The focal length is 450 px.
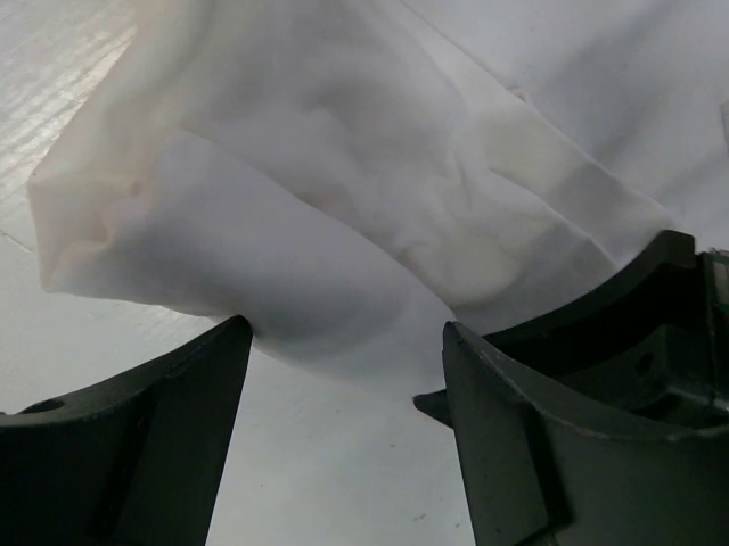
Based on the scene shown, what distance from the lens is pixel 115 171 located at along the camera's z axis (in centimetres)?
15.7

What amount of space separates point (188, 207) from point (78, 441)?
0.087 m

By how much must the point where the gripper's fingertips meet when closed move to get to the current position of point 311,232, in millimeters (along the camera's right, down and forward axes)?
(-11, -32, 2)

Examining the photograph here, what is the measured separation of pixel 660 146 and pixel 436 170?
13.0cm

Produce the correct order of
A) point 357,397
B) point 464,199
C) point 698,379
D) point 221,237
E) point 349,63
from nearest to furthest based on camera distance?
point 698,379 → point 221,237 → point 349,63 → point 464,199 → point 357,397

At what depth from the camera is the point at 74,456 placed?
0.199ft

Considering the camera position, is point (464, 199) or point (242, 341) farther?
point (464, 199)

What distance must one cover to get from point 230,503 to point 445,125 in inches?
9.33

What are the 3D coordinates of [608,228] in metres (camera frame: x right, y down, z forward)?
(0.133, -0.026, 0.239)

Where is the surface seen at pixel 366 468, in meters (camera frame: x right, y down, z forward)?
(0.002, 0.121, 0.279)

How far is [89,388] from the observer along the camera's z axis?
8.7 centimetres

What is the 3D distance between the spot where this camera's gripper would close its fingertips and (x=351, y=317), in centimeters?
1.2

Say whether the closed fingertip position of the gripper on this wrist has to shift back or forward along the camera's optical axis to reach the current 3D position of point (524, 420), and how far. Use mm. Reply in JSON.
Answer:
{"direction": "back", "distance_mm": 74}

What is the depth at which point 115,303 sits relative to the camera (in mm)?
184

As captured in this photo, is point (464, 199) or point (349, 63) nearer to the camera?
point (349, 63)

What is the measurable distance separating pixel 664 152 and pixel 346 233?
0.624ft

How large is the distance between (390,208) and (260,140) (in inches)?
2.45

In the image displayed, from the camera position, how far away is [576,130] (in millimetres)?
213

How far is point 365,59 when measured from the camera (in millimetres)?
169

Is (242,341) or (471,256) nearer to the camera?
(242,341)

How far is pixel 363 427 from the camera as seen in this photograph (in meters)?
0.262

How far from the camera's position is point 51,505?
60mm

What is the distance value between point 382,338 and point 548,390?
90mm

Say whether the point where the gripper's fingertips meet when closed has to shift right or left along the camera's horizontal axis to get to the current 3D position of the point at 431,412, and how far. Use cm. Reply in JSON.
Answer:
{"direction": "right", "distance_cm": 3.8}

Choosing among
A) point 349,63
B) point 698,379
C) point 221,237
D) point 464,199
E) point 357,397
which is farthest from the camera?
point 357,397

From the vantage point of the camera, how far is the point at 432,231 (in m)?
0.206

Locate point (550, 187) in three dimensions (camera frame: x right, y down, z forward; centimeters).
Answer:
(9.4, -4.4, 22.2)
